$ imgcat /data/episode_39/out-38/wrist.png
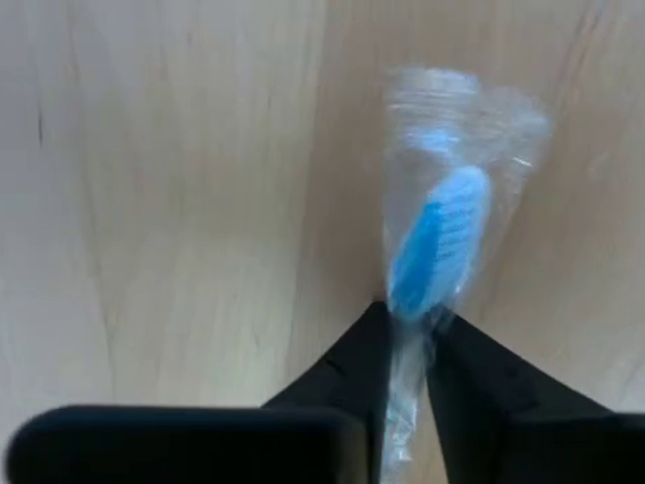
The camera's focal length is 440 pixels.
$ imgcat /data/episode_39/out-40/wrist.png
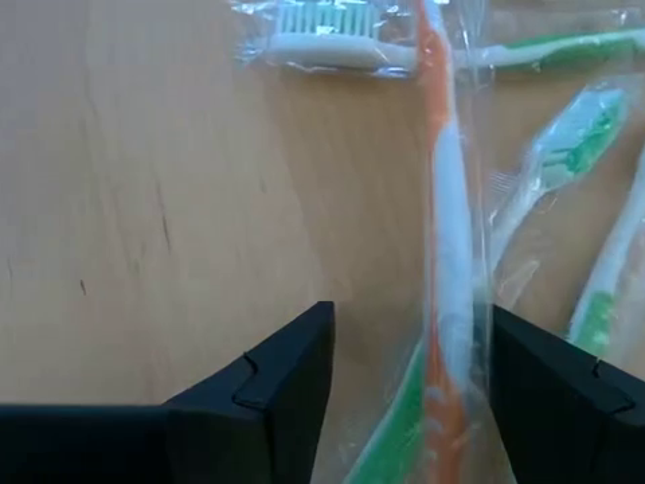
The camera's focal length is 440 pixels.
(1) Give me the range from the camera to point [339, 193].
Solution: 11.8 centimeters
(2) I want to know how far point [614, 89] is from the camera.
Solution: 11.9 centimeters
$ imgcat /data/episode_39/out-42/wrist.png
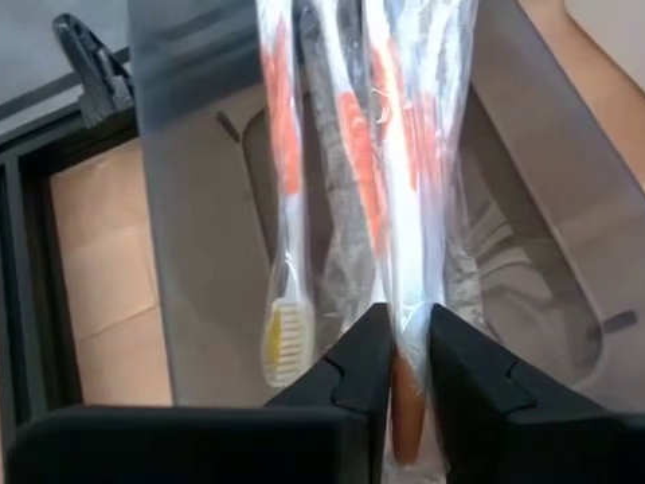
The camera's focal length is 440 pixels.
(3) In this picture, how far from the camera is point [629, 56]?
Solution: 19.0 centimeters
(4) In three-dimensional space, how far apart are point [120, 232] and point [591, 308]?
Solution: 22.1 centimeters
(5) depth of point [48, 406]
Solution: 18.5 centimeters
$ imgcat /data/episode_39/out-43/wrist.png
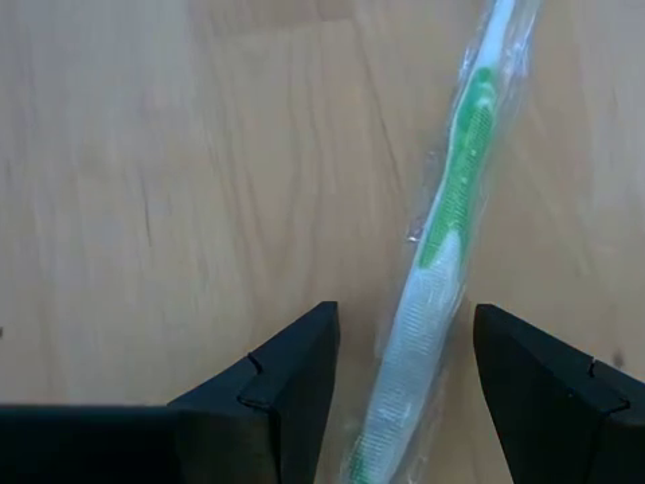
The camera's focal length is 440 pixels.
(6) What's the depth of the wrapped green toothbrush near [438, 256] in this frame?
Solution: 11.1 centimeters
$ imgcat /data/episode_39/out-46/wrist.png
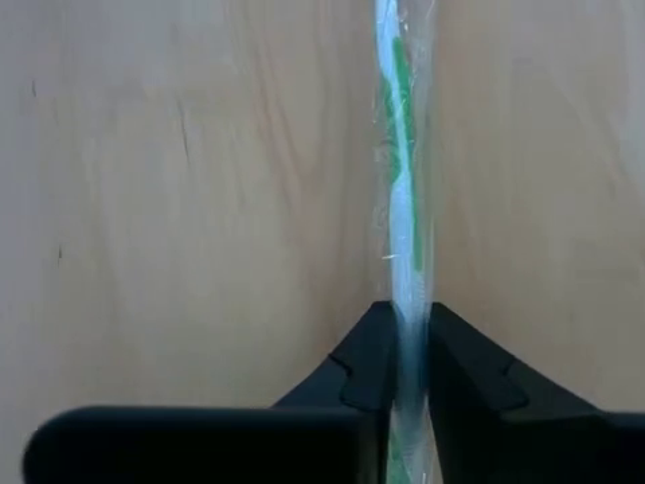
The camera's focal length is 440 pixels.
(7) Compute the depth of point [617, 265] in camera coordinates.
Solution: 10.5 centimeters
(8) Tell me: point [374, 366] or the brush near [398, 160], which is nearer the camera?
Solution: point [374, 366]
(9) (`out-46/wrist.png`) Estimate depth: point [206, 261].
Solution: 11.3 centimeters
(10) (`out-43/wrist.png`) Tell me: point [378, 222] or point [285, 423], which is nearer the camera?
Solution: point [285, 423]
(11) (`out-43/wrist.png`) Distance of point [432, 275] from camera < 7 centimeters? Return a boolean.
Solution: false
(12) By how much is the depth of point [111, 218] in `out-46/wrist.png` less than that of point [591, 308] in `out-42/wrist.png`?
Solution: 4.6 centimeters
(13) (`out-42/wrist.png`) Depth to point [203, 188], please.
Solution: 22.3 centimeters
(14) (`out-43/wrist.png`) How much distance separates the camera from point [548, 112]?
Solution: 11.9 centimeters
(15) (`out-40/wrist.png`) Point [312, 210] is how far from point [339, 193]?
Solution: 0.9 centimeters
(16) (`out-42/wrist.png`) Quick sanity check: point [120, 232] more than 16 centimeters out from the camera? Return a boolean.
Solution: true
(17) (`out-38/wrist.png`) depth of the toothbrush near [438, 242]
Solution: 8.6 centimeters
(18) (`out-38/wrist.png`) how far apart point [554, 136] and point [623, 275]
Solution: 3.8 centimeters
